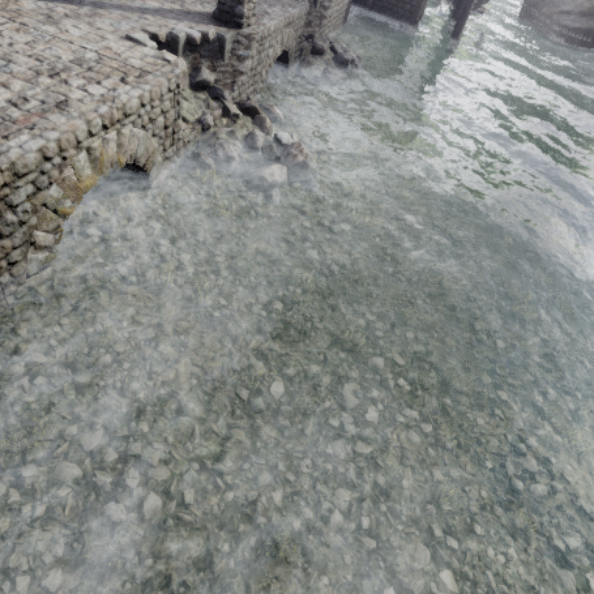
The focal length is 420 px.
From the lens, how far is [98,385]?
191 inches

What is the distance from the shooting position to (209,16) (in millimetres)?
9832

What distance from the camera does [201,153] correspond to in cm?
816

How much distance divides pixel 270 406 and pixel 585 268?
9.22 meters

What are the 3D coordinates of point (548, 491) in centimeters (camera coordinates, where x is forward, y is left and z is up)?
(580, -349, -270)

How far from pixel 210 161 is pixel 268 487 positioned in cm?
617

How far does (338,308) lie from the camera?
699cm

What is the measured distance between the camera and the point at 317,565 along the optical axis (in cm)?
433

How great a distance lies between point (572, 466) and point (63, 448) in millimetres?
6833

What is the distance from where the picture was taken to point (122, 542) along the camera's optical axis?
3943 millimetres

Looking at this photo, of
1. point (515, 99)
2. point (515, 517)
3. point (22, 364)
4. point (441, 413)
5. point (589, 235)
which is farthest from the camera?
point (515, 99)

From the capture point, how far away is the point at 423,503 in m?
5.15

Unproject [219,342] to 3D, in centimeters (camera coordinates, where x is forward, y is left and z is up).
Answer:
(579, 107, -64)

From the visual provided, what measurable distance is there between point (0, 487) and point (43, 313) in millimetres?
2084

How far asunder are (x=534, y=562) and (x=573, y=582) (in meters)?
0.48

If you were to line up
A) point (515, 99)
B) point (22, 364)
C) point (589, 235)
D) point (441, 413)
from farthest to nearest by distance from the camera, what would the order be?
1. point (515, 99)
2. point (589, 235)
3. point (441, 413)
4. point (22, 364)

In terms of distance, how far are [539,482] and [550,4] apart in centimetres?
4272

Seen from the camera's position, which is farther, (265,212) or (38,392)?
(265,212)

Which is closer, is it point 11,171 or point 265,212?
point 11,171

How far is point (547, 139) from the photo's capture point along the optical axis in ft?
55.3

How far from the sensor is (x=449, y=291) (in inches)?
325

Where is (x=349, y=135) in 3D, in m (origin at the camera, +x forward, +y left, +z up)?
(11.66, -1.44, 4.49)

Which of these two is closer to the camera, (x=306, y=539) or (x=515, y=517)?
(x=306, y=539)
